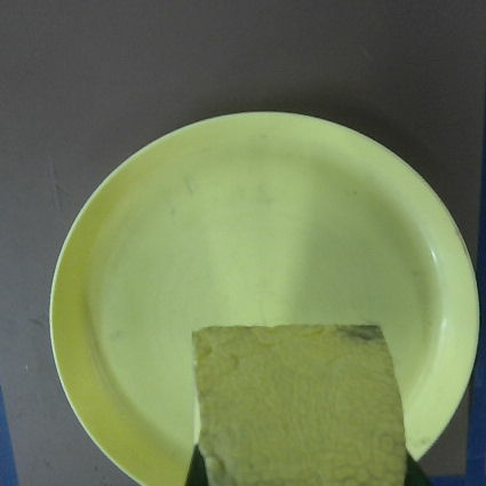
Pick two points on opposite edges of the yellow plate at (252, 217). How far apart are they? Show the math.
Physical size ≈ 18.3 cm
Opposite edges: (51, 332), (470, 261)
Apparent size = √((470 − 51)² + (332 − 261)²) = 425 px
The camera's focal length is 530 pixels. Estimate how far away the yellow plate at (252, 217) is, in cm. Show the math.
Distance = focal length × physical size ÷ apparent size = 530 × 18.3 ÷ 425 = 22.8 cm
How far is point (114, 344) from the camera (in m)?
0.249
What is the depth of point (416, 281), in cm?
23.9
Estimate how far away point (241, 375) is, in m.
0.134
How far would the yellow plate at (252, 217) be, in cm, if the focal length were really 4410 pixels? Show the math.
Distance = focal length × physical size ÷ apparent size = 4410 × 18.3 ÷ 425 = 189.9 cm
